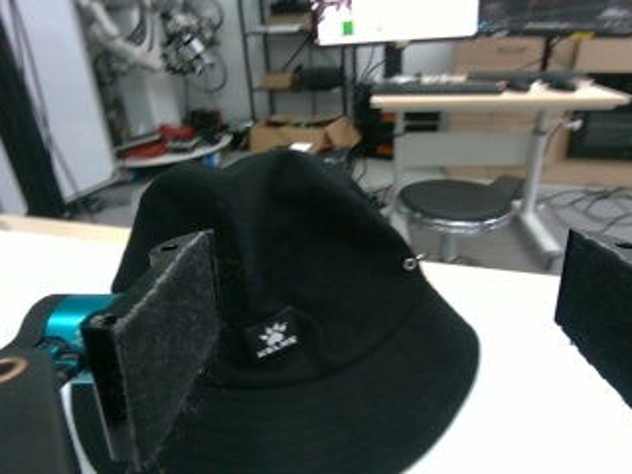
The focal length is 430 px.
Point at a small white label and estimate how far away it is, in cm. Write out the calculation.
Pixel: (277, 336)
Edge pixels: (250, 345), (295, 324)
Size in the image = √((295 - 250)² + (345 - 324)²) = 50 px
Physical size ≈ 2.8 cm
Distance from the camera = focal length · physical size / size in the image = 430 · 2.8 / 50 = 24.1 cm
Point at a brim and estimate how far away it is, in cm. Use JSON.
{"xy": [390, 394], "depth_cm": 27.1}
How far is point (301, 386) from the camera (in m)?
0.260
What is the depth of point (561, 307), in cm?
10.0
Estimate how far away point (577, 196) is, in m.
2.323
